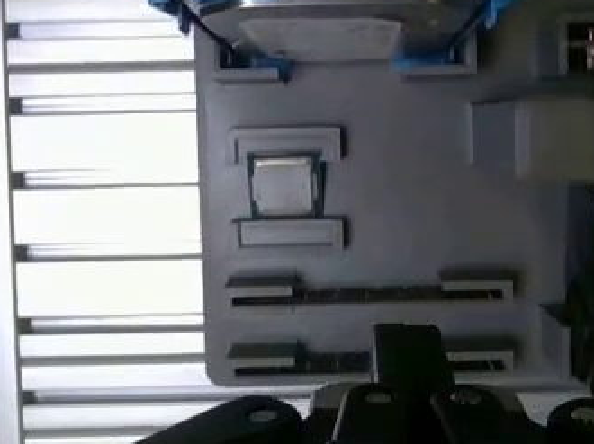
### What's the distance to the small square chip at 285,186 from the camera position?
About 36.3 centimetres.

### How far away does the grey holder plate at 373,182 sit from the point where this was shot?
About 36.8 centimetres.

### Please identify which of the surface at 357,15 and the surface at 101,326 is nearest the camera.
The surface at 357,15.

### From this vantage point, how far off is the surface at 297,53?
About 32.2 centimetres.

### Tell me the depth offset from the surface at 378,396 to the surface at 387,229.
About 24.9 centimetres.

### Is the surface at 508,381 farther from the camera than the surface at 269,9, or is it the other way around?
The surface at 508,381.

### Distance, the grey holder plate at 373,182 to the surface at 357,15?
About 14.2 centimetres.

